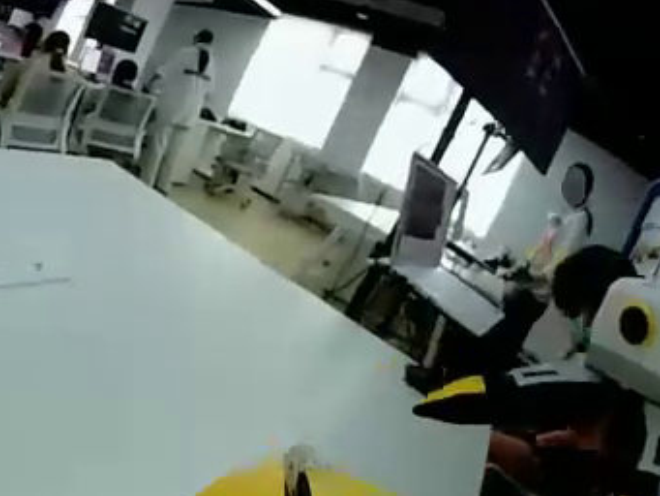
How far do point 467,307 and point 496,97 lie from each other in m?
0.47

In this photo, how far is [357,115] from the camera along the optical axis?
5109mm

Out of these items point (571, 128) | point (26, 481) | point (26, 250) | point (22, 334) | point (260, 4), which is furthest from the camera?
point (260, 4)

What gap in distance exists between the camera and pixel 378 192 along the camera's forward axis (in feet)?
16.10

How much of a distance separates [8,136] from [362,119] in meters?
4.10

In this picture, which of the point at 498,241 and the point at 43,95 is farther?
the point at 498,241

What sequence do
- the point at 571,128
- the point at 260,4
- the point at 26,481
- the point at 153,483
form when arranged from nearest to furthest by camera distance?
the point at 26,481 < the point at 153,483 < the point at 571,128 < the point at 260,4

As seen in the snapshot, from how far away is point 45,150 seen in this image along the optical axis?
215.3 cm

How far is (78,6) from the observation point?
479.3 centimetres

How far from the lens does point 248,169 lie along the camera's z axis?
184.32 inches

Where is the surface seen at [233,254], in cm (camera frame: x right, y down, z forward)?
(-19.7, 1.3, 82.3)

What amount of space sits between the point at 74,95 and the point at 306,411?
2.65 metres

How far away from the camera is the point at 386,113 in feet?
16.35

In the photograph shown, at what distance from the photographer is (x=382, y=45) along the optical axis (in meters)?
4.98

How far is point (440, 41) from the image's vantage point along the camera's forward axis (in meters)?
0.67

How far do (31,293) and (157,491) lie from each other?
28.9 centimetres

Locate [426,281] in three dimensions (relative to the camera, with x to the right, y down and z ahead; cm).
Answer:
(21.6, 7.3, 89.8)

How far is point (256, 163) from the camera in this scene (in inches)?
188.49

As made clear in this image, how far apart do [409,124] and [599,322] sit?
16.462 ft

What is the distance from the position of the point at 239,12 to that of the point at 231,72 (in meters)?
1.08

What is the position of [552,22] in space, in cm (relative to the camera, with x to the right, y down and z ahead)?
(56.3, -56.6, 80.0)

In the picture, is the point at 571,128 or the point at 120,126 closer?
the point at 120,126

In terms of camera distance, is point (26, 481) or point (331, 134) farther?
point (331, 134)
